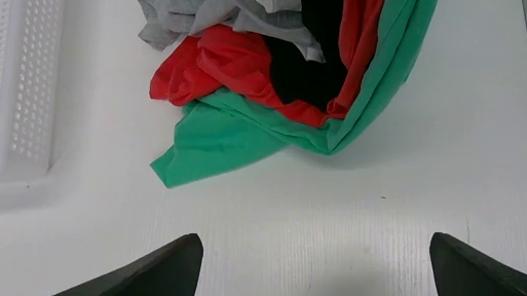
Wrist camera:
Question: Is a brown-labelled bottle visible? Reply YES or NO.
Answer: NO

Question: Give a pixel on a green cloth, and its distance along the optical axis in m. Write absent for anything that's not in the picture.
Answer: column 245, row 126, 0.41 metres

